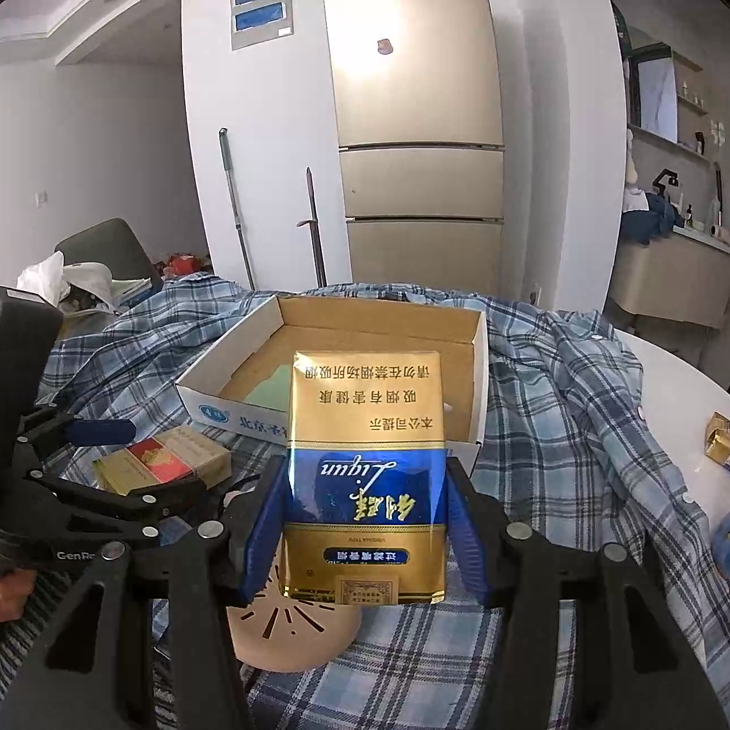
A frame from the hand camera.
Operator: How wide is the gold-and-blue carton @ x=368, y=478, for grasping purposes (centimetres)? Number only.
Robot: 5
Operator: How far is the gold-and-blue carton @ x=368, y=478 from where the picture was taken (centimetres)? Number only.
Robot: 10
